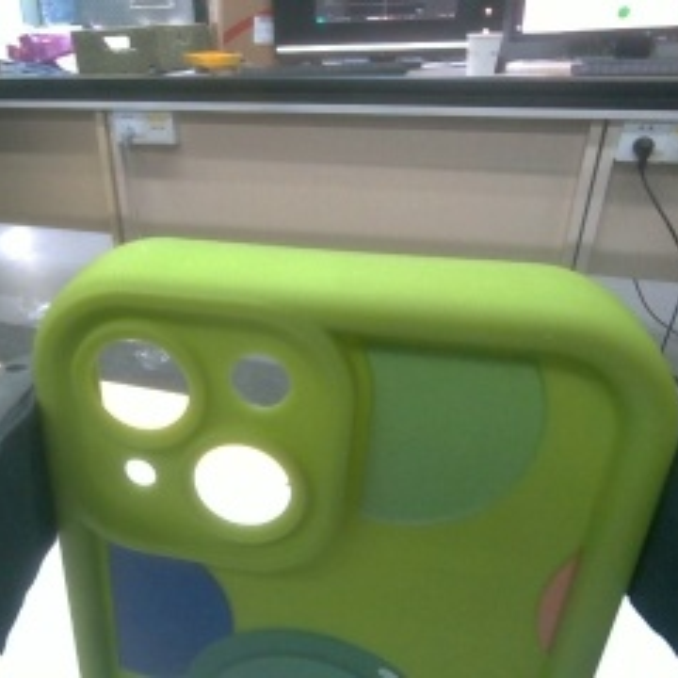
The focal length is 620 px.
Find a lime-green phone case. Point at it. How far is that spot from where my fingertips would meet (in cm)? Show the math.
Where the fingertips would meet: at (300, 375), depth: about 11.2 cm
Lime-green phone case: at (365, 515), depth: about 7.9 cm
Ahead = object depth - fingertip depth = 7.9 - 11.2 = -3.3 cm
Right of the fingertips: about 0.6 cm
Down from the fingertips: about 1.6 cm
Straight-line distance = sqrt(ahead^2 + right^2 + down^2) = sqrt((-3.3)^2 + 0.6^2 + 1.6^2) = 3.7 cm
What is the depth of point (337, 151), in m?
1.480
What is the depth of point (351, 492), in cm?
7.9
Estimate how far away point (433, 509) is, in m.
0.078
